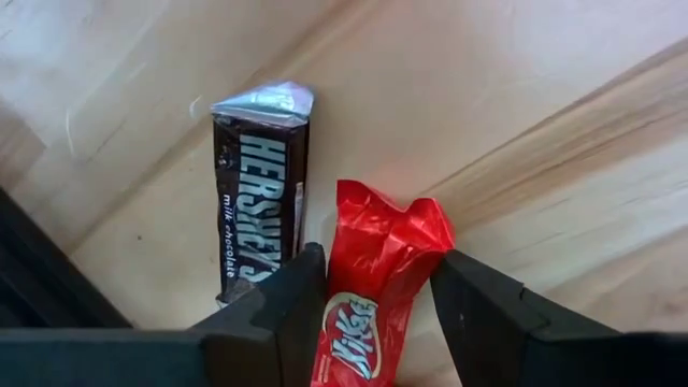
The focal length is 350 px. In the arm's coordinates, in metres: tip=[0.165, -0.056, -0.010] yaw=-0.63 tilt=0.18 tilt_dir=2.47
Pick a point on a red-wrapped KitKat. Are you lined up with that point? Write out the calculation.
Red-wrapped KitKat: pixel (370, 290)
Spot straight below the gripper: (379, 257)
Offset right in the image ≈ -0.001 m
Offset up in the image ≈ -0.002 m
Image right, in the arm's axes = (cos(yaw), sin(yaw)) = (cos(-0.63), sin(-0.63)) = (0.808, -0.589)
Image up, in the arm's axes = (-sin(yaw), cos(yaw)) = (0.589, 0.808)
Move = offset right × image right + offset up × image up = -0.001 × (0.808, -0.589) + (-0.002) × (0.589, 0.808) = (-0.002, -0.001) m
Goal = tip + move = (0.165, -0.056) + (-0.002, -0.001) = (0.163, -0.057) m
Distance to move = √((-0.002)² + (-0.001)²) = 0.002 m
Lined up (within 0.02 m)? 0.002 < 0.02, so yes
